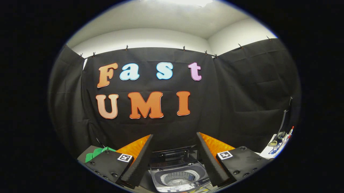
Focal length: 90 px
Operator: how far is the surface at <201, 92> from the surface at <207, 61> in real life
A) 624 mm
B) 374 mm
Robot: A)
Operator: camera to the surface at <207, 61> distance pls
A) 1224 mm
B) 4667 mm
C) 2390 mm
Robot: A)
Operator: How far does the surface at <113, 130> lie from the point of view of this shot?
A) 268 mm
B) 842 mm
C) 476 mm
Robot: B)
